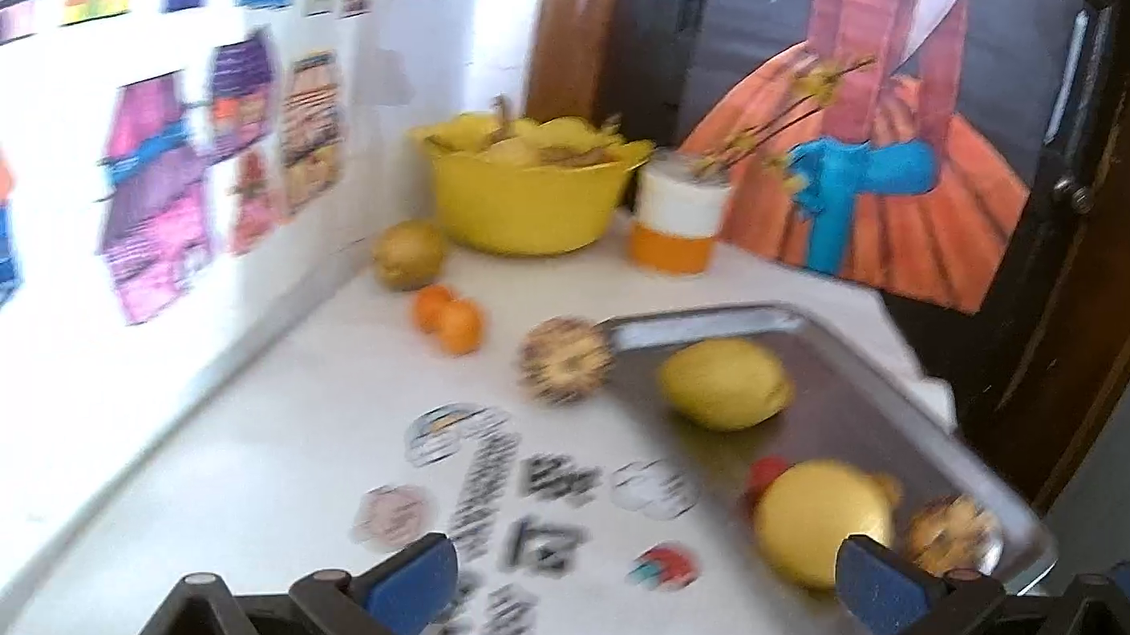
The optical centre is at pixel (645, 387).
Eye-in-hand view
1. Measured from the camera, what are the coordinates of the orange-and-white cup along x right, y down, z forward? Please use centimeters.
[2.9, -16.1, 49.0]
